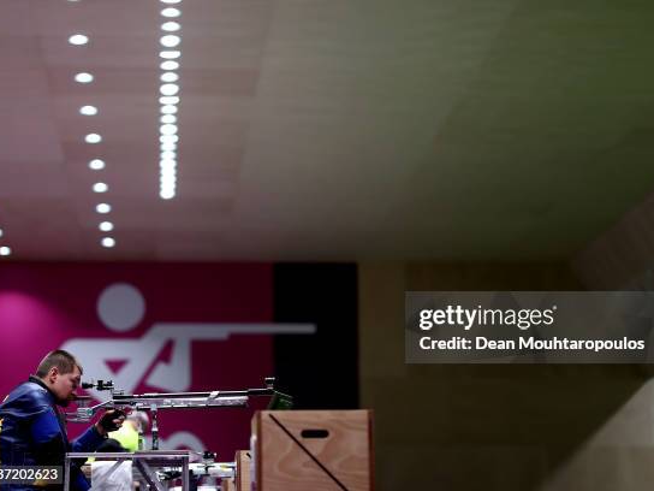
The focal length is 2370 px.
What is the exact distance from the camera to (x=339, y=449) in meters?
6.14

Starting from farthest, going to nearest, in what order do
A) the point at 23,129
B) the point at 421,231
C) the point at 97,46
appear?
the point at 421,231, the point at 23,129, the point at 97,46

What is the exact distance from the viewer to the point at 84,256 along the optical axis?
18.5 metres

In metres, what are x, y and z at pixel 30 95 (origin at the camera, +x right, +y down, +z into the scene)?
(-1.60, -0.81, 12.78)

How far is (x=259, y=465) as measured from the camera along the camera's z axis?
609 centimetres

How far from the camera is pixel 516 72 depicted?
12269mm

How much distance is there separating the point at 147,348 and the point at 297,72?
22.5 ft

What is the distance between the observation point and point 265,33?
11.1 meters

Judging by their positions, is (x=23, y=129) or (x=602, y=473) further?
(x=602, y=473)

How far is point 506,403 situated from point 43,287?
380 centimetres

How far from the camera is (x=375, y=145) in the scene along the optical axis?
572 inches

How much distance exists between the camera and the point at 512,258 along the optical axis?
19180 mm

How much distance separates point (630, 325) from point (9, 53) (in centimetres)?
726

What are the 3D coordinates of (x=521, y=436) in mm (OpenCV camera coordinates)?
(1551, 1522, 18899)

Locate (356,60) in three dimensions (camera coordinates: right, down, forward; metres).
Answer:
(0.15, -0.92, 11.82)

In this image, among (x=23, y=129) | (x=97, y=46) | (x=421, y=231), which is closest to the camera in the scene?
(x=97, y=46)

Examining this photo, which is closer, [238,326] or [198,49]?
[198,49]

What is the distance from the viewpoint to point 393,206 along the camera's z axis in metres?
16.9

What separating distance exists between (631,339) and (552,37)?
7617mm

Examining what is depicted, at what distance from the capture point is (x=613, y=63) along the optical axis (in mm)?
12032

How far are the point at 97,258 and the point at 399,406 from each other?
2665 millimetres

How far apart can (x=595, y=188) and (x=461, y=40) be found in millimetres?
5411
